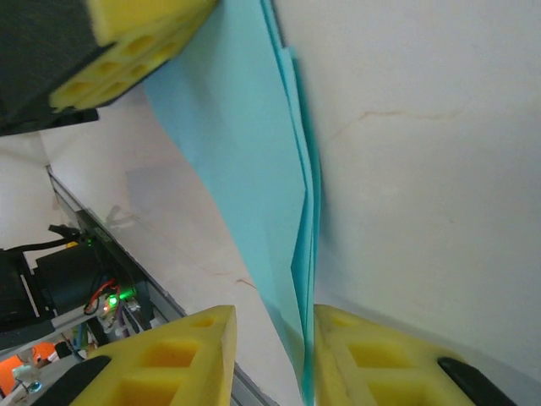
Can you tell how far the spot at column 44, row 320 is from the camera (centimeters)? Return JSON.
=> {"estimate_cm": 29.9}
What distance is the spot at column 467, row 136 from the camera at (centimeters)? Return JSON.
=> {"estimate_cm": 6.2}
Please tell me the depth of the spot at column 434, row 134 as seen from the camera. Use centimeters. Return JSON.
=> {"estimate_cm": 6.6}
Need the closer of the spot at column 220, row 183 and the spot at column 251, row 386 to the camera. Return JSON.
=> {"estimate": "spot at column 220, row 183"}
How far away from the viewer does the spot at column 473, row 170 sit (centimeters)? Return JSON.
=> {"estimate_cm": 6.2}
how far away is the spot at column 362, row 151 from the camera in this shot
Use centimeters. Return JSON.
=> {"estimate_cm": 8.0}
